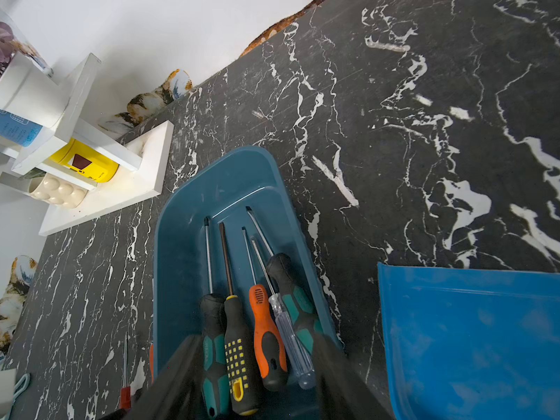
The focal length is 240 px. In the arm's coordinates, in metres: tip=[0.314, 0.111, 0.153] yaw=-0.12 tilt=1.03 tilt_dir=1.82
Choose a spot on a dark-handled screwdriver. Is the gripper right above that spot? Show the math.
Dark-handled screwdriver: at (210, 315)
Where the gripper would land: (342, 344)
Offset right in the picture ≈ -0.129 m
Offset up in the picture ≈ 0.024 m
Picture right, in the arm's axes = (cos(yaw), sin(yaw)) = (cos(-0.12), sin(-0.12)) = (0.993, -0.120)
Picture up, in the arm's axes = (-sin(yaw), cos(yaw)) = (0.120, 0.993)
Move = offset right × picture right + offset up × picture up = -0.129 × (0.993, -0.120) + 0.024 × (0.120, 0.993) = (-0.125, 0.039) m
New position = tip + move = (0.314, 0.111) + (-0.125, 0.039) = (0.189, 0.150) m
Distance to move = √((-0.125)² + 0.039²) = 0.131 m
Lined up (within 0.02 m)? 0.131 ≥ 0.02, so no
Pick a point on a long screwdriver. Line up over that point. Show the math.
Long screwdriver: at (269, 346)
Where the gripper would land: (342, 344)
Offset right in the picture ≈ -0.056 m
Offset up in the picture ≈ -0.002 m
Picture right, in the arm's axes = (cos(yaw), sin(yaw)) = (cos(-0.12), sin(-0.12)) = (0.993, -0.120)
Picture up, in the arm's axes = (-sin(yaw), cos(yaw)) = (0.120, 0.993)
Move = offset right × picture right + offset up × picture up = -0.056 × (0.993, -0.120) + (-0.002) × (0.120, 0.993) = (-0.056, 0.005) m
New position = tip + move = (0.314, 0.111) + (-0.056, 0.005) = (0.258, 0.116) m
Distance to move = √((-0.056)² + 0.005²) = 0.056 m
Lined up before moving (within 0.02 m)? 0.056 ≥ 0.02, so no
